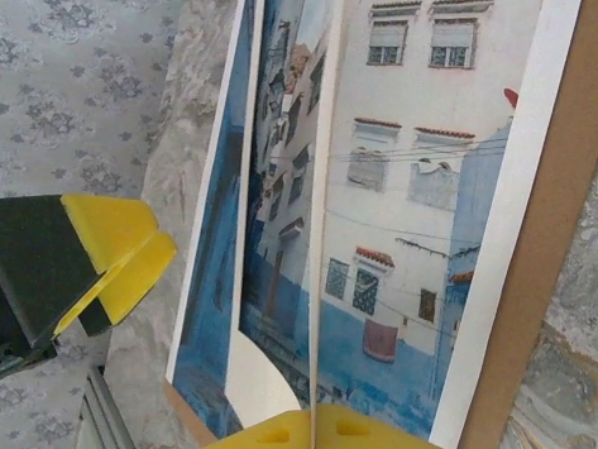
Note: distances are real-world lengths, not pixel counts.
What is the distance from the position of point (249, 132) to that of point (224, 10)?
0.136m

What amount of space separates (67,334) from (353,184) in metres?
0.503

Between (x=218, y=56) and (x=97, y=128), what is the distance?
0.212 meters

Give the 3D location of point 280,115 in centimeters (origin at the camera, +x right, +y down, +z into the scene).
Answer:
(-1.3, -7.5, 34.3)

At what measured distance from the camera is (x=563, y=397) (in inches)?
6.77

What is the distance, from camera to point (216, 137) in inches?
16.46

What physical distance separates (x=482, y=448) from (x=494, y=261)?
75 millimetres

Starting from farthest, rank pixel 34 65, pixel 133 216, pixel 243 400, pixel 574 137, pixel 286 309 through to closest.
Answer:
pixel 34 65 > pixel 243 400 > pixel 286 309 > pixel 133 216 > pixel 574 137

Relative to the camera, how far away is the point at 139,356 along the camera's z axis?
1.675 feet

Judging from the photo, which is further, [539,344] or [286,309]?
[286,309]

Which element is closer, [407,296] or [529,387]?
[529,387]

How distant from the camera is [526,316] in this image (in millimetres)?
186

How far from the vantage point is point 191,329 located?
415mm

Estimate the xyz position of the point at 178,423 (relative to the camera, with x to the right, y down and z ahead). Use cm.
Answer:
(-10.4, 17.2, 42.0)

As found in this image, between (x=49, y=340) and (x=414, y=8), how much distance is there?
230mm

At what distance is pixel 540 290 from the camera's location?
0.183 metres

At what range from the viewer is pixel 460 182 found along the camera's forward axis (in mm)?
217

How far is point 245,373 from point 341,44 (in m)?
0.223

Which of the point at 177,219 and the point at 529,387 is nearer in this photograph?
the point at 529,387

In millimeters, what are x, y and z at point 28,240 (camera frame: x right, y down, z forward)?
(-102, 6, 187)

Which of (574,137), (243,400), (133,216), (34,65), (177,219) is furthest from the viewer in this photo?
(34,65)

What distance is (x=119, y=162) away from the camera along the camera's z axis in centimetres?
59.1

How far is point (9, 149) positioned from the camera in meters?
0.529
